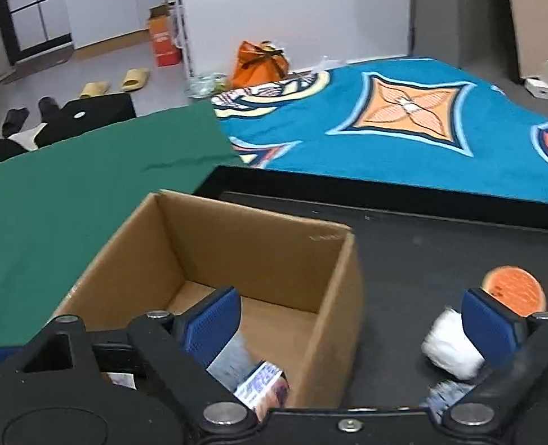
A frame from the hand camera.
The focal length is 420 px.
1. Which of pixel [191, 257] and pixel [41, 197] is at the greater distance from the camera?
pixel [41, 197]
2. pixel [289, 402] or pixel [21, 13] nearer to camera
pixel [289, 402]
3. Distance of pixel [422, 32] from the lens?
151.5 centimetres
4. Pixel [263, 80]: less than 99 centimetres from camera? Yes or no?
no
5. Find the depth of pixel [14, 261].
43.4 centimetres
6. Any idea how far pixel [263, 80] is from pixel [41, 197]?
100.2 centimetres
7. Distance, pixel [21, 13] to pixel [422, 32]?
287.0 centimetres
